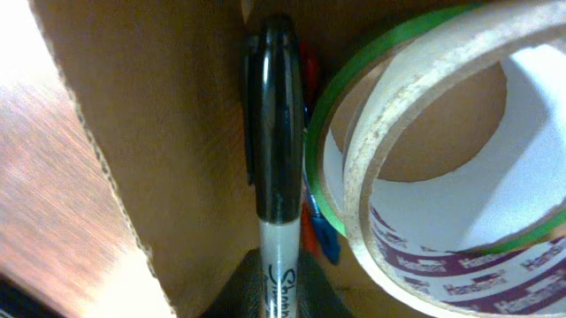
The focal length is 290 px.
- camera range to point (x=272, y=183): 2.9 inches
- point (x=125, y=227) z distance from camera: 8.4 inches
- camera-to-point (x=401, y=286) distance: 3.3 inches
